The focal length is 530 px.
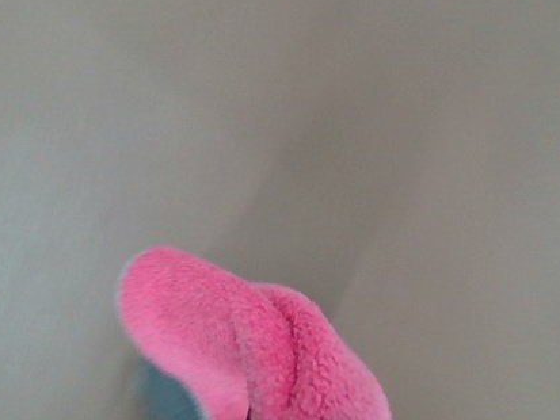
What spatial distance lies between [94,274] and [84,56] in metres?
0.15

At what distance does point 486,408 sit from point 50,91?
1.308ft

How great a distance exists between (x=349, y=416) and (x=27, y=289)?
26.0 centimetres

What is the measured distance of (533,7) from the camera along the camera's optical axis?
1.795 ft

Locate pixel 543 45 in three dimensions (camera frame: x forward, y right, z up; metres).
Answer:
(0.538, 0.280, 0.175)

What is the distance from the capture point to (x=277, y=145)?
15.82 inches

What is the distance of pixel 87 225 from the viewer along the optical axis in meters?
0.34

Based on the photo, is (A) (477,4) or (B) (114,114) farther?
(A) (477,4)

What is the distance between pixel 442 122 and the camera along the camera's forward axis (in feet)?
1.52

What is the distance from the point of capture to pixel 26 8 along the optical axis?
36.2 centimetres

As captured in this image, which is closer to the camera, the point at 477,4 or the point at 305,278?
the point at 305,278

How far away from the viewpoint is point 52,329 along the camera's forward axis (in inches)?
12.64

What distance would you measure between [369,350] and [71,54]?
0.971 ft

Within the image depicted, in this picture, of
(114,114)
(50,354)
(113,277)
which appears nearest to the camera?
(50,354)

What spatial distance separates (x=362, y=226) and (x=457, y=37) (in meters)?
0.23

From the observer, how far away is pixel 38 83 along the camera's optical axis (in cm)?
35.3

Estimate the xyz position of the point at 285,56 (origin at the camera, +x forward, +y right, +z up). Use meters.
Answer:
(0.423, 0.005, 0.124)

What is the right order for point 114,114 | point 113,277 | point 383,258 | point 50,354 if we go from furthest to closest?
point 383,258 → point 114,114 → point 113,277 → point 50,354

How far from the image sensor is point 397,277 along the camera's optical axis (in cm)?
41.0

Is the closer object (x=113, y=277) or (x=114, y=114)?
(x=113, y=277)

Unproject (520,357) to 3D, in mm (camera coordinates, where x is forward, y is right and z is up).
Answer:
(433, 204, -125)

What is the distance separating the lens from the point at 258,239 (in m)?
0.38

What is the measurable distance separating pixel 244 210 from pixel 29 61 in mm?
172
